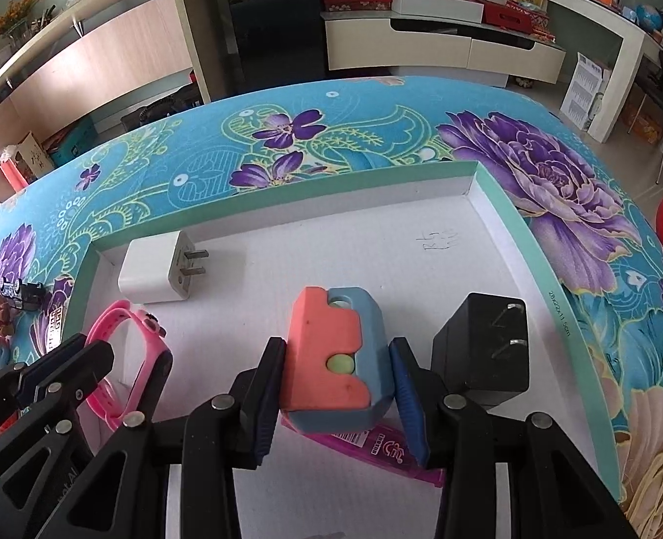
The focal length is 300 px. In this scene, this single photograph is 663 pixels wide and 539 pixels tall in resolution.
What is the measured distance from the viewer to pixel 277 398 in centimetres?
9.5

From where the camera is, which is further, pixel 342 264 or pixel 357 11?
pixel 357 11

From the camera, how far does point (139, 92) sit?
111.6cm

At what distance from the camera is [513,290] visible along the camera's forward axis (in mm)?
158

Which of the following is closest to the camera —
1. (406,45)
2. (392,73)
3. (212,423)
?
(212,423)

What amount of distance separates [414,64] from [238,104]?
1.118m

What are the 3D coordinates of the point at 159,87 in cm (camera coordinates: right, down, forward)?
(-86.8, -91.1, 112.2)

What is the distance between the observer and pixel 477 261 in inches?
6.72

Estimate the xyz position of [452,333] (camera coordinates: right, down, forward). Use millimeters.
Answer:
(50, 26, 115)

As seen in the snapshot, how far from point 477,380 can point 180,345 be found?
6.01 inches

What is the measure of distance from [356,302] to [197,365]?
9.7cm

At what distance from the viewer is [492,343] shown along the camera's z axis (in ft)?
0.307

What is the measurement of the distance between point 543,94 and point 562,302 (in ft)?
6.053

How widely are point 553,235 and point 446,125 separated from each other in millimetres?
140

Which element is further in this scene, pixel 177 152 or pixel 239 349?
pixel 177 152

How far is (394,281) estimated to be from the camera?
0.168 metres

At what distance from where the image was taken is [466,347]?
0.314ft

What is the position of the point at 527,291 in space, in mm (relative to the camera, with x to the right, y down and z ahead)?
(115, 13, 150)

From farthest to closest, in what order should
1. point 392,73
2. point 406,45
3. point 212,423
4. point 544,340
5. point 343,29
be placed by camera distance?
point 392,73
point 406,45
point 343,29
point 544,340
point 212,423

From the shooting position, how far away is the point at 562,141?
23.9cm

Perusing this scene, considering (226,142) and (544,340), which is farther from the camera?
(226,142)

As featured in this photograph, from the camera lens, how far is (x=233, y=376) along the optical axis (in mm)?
145
